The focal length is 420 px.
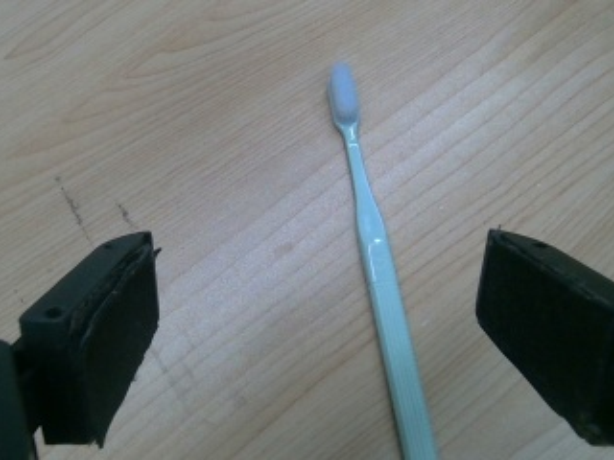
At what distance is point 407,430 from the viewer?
0.169 meters

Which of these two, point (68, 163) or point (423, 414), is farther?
point (68, 163)

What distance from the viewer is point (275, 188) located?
0.642 ft

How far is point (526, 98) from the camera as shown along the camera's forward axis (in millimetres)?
202

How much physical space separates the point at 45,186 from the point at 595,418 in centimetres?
22.6

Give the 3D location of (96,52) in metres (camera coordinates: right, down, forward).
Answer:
(-0.113, -0.096, 0.214)

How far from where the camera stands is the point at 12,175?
0.200m

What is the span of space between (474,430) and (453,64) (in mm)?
164

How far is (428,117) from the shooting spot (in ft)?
0.660

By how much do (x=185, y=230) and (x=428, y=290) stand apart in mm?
113

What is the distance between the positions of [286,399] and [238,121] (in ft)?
0.429

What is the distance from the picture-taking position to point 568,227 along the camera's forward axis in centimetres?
18.9

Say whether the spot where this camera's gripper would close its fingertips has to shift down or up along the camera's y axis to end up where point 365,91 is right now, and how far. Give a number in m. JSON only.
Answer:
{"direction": "up", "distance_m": 0.075}

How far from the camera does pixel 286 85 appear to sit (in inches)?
8.15

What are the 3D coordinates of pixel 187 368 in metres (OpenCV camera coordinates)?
(-0.053, 0.061, 0.179)

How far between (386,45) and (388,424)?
0.577ft

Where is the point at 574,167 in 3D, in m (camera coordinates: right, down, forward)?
(0.118, -0.028, 0.194)

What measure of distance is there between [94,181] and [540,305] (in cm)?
19.3

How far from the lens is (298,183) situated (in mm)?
196

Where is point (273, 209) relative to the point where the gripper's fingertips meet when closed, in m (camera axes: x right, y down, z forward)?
(-0.016, -0.017, 0.080)

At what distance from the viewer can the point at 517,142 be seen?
0.648ft

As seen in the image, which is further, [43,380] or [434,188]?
[434,188]

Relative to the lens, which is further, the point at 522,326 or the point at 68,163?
the point at 68,163

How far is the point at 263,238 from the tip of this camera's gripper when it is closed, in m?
0.080

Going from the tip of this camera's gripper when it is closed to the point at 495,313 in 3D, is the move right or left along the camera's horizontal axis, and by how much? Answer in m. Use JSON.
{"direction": "right", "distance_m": 0.042}

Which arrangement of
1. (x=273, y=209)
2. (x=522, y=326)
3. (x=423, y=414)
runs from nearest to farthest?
(x=522, y=326) → (x=423, y=414) → (x=273, y=209)

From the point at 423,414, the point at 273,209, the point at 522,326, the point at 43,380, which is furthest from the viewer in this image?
the point at 273,209
